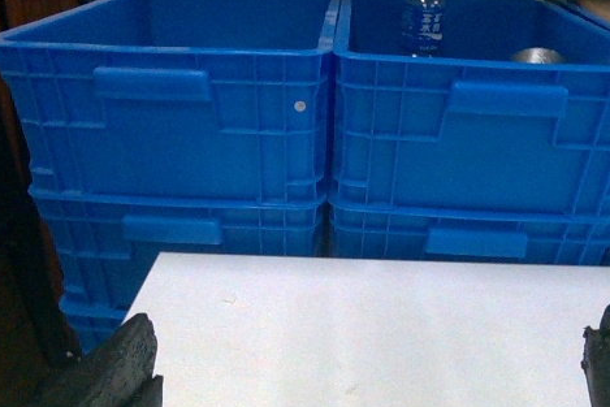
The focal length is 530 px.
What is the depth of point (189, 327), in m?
0.47
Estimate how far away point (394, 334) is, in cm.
46.4
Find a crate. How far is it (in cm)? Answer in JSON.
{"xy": [158, 91], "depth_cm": 47.2}
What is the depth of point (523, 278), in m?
0.54
